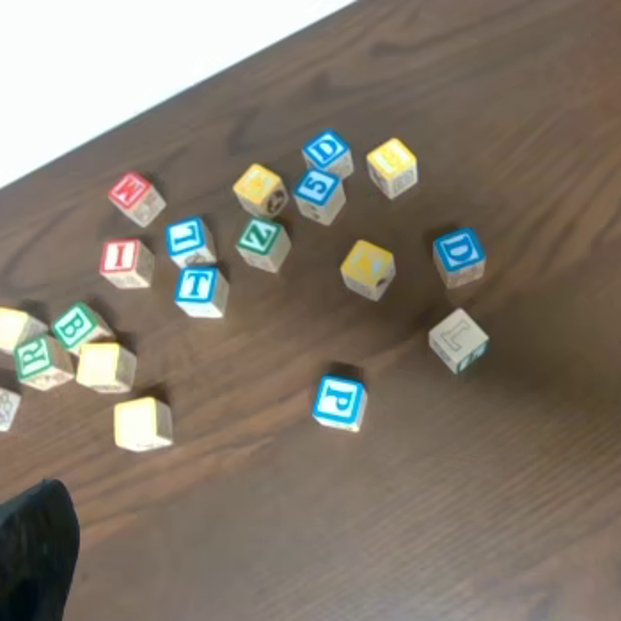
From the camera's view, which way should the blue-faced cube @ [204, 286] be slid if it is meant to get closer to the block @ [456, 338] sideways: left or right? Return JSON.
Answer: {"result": "right"}
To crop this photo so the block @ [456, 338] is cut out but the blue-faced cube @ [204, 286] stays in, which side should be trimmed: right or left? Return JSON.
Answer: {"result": "right"}
